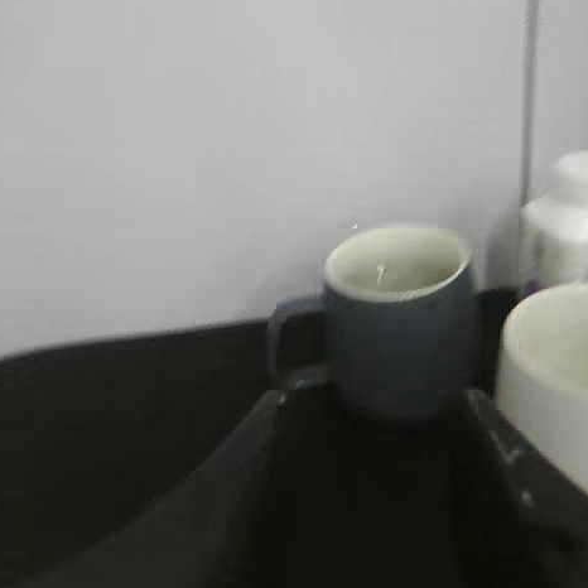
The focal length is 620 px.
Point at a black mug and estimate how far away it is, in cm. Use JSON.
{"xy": [398, 302], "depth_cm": 29.4}
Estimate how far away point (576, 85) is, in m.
0.382
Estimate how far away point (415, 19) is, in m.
0.360
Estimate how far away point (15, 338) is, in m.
0.436
